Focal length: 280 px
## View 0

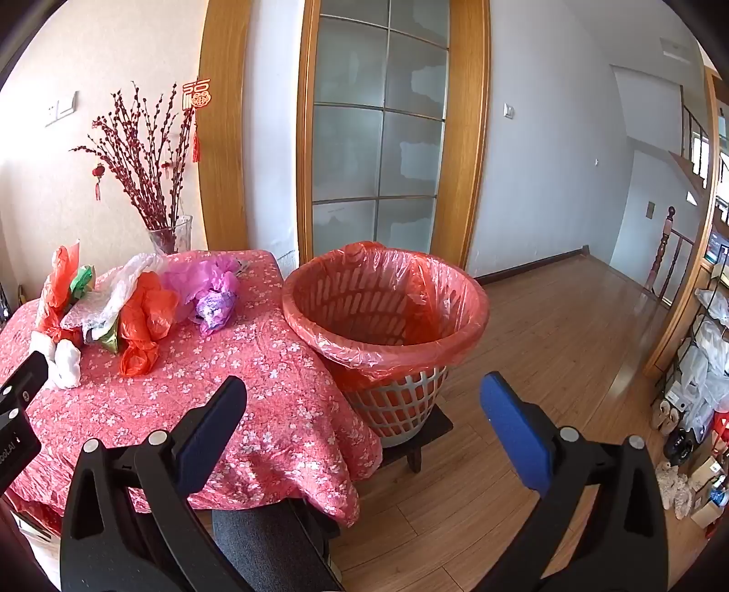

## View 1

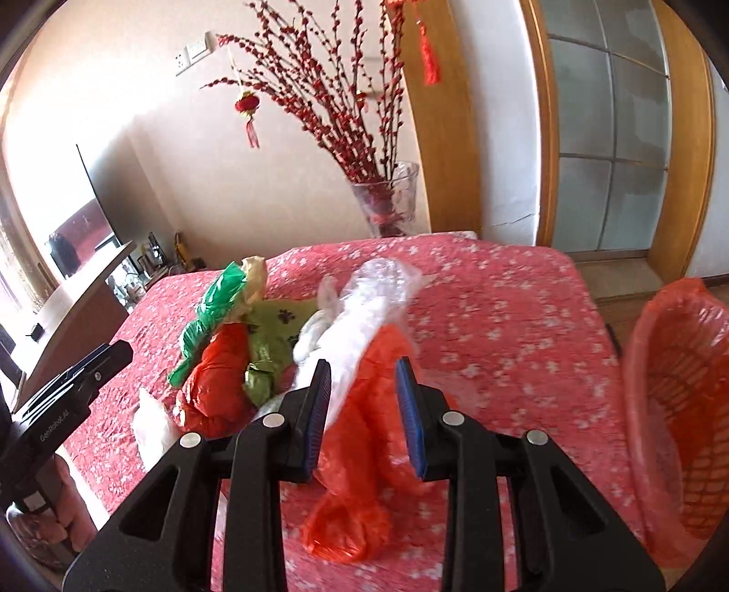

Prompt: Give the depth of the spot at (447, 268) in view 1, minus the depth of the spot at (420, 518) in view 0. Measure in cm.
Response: -37.3 centimetres.

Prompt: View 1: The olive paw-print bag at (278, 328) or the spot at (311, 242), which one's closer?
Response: The olive paw-print bag at (278, 328).

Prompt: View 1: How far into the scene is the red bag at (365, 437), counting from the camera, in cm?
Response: 14.8 centimetres.

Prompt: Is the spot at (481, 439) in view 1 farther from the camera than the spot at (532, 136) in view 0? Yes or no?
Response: No.

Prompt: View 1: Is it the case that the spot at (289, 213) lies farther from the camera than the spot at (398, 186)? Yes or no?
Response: Yes.

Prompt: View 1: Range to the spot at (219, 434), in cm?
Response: 17.6 centimetres.

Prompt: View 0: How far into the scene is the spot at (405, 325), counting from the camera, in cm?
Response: 53.7 centimetres.

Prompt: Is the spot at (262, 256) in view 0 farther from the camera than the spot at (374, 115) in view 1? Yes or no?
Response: No.

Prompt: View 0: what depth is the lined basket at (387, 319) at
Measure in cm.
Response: 54.5 centimetres.

